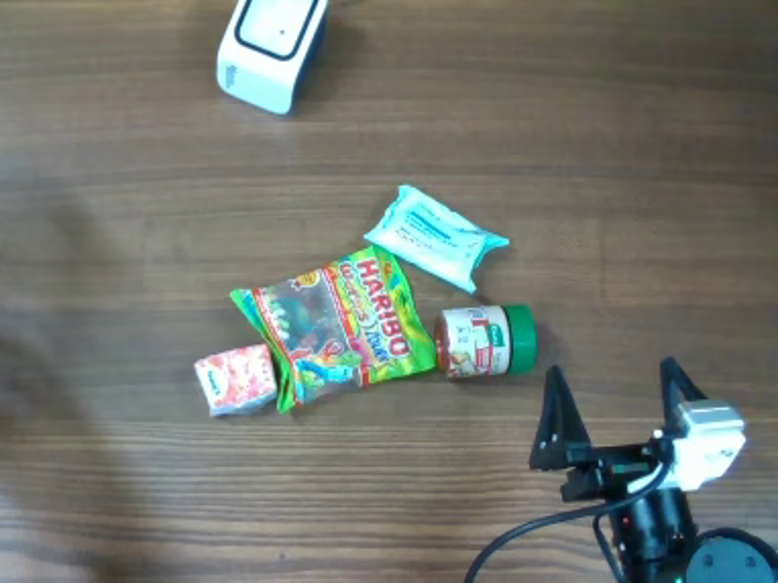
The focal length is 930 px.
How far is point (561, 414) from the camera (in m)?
0.69
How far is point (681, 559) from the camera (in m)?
0.60
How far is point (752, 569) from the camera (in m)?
0.59
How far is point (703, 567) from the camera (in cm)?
58.6
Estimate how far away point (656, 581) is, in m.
0.64
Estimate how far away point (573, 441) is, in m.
0.67
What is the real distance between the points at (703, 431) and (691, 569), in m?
0.16
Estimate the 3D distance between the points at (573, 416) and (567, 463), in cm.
3.6
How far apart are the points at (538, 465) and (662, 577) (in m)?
0.13
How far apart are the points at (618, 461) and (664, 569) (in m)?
0.08
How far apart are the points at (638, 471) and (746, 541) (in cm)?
9.6
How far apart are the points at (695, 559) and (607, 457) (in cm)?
10.4
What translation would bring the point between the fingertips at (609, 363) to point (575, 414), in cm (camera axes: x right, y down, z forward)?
-4.3, 3.8, -4.8
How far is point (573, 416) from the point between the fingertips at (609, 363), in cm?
7.7
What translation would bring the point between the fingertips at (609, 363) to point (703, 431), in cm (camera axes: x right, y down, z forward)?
6.0, 5.1, -3.1
